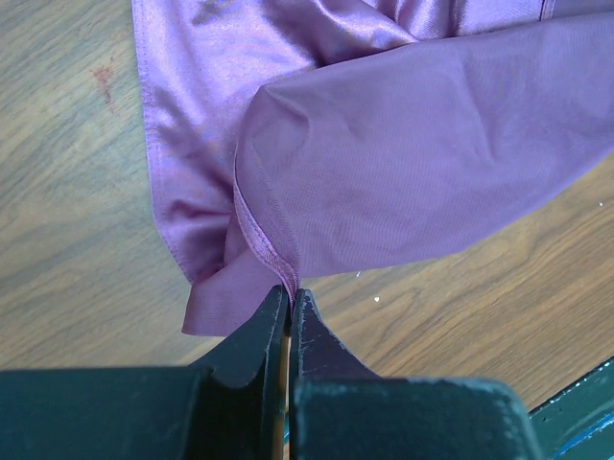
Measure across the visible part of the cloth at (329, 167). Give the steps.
Real size: about 29.9 cm
Edges: (150, 167), (590, 167)
Size in pixels = 590 - 150 = 440 px
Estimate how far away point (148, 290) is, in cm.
24.3
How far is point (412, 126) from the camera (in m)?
0.24
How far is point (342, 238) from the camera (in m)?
0.24
